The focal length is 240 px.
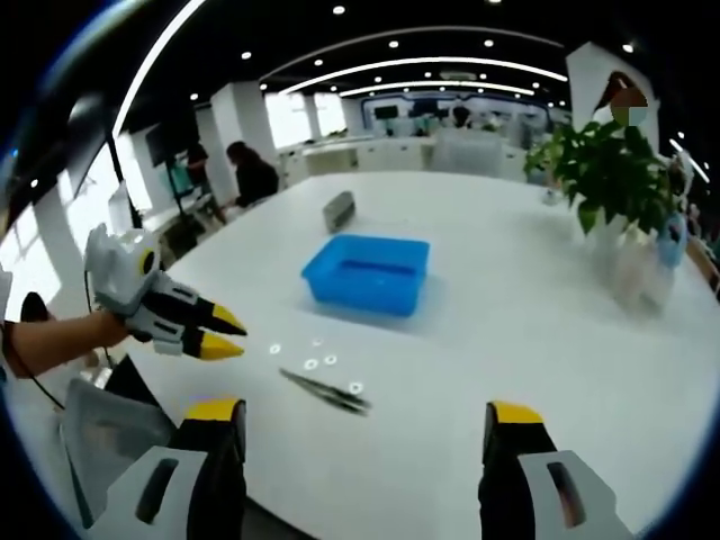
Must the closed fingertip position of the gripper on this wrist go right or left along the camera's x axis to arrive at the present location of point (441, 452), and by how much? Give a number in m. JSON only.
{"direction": "right", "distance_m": 0.068}

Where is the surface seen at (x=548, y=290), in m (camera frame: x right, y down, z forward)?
(0.304, 0.006, 0.306)

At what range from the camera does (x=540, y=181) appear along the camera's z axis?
2.376 meters

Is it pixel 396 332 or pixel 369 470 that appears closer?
pixel 369 470

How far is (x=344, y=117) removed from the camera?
16.870 ft

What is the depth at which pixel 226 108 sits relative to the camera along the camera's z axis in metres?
2.493

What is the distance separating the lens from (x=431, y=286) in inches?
14.09

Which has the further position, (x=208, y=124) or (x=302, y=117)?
(x=302, y=117)

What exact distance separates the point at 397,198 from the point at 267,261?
43.2 cm

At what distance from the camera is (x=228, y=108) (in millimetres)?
2494

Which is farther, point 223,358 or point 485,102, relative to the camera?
point 485,102

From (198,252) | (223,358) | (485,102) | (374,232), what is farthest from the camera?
(485,102)

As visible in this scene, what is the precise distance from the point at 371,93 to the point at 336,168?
10.999ft

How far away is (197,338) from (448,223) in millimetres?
530

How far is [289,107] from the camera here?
4.159 m

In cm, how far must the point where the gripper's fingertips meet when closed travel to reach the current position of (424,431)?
11.7

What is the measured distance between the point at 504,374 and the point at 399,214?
1.541 ft

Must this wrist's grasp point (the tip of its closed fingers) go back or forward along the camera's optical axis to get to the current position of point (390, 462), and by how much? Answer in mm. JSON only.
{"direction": "forward", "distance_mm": 49}

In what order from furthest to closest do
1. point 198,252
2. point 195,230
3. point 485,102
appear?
point 485,102 > point 195,230 > point 198,252

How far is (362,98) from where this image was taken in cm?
468.5

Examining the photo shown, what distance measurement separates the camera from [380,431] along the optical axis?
202 mm

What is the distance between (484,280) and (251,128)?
164.21 inches

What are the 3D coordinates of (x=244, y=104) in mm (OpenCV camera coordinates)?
(-1886, -2915, 2599)

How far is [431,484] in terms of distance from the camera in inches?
5.94

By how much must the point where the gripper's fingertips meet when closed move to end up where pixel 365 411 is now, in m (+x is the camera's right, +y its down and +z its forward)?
(-0.002, 0.066, 0.096)

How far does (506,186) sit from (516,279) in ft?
2.023

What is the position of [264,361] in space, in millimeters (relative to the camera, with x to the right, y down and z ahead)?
(-130, 98, 285)
